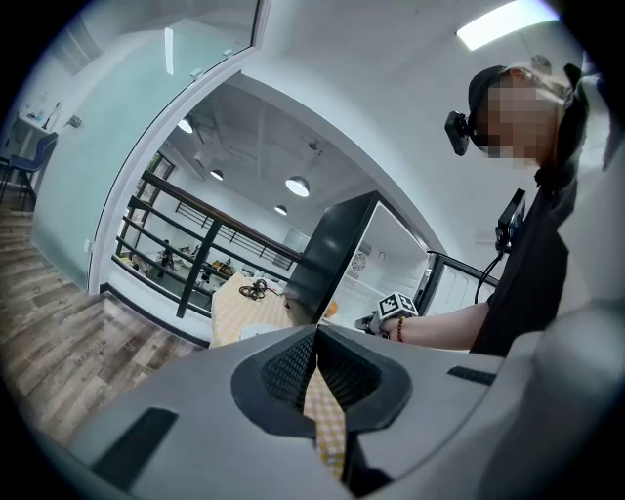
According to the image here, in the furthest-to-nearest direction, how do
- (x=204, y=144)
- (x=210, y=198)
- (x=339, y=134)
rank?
(x=210, y=198) → (x=204, y=144) → (x=339, y=134)

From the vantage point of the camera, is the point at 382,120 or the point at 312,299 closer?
the point at 312,299

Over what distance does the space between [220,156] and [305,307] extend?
17.551ft

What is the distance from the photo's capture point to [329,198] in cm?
412.3

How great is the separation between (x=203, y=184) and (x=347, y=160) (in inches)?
190.15

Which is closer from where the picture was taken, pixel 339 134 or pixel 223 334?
pixel 223 334

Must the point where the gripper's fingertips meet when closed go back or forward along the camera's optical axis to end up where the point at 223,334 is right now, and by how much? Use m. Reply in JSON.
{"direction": "forward", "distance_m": 0.140}

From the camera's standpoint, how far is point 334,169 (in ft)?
10.026

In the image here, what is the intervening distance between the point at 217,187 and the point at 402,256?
19.092 ft

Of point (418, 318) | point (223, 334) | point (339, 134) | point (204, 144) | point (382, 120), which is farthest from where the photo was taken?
point (204, 144)

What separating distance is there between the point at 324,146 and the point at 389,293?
9.882ft

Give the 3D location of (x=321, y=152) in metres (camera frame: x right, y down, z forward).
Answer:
(0.148, -2.073, 2.746)

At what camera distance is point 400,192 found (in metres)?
1.494

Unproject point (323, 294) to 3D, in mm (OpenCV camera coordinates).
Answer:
(24, 115, 387)

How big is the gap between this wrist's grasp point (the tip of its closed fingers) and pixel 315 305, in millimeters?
297

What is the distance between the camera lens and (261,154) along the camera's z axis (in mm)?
3423

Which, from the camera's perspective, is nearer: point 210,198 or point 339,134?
point 339,134

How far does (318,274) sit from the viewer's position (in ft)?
1.524

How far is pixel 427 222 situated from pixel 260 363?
7.470 ft

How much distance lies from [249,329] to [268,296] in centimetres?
28.0

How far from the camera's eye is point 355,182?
3.135m

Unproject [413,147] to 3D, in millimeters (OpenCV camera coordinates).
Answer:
(1332, -1402, 1523)

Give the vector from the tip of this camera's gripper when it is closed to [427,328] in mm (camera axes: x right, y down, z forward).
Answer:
(242, 118, 149)

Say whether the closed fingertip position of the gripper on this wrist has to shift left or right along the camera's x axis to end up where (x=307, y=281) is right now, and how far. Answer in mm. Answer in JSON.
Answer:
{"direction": "left", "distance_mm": 35}

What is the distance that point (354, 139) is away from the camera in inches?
46.97

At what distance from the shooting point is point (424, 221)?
5.535 feet

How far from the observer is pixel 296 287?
22.33 inches
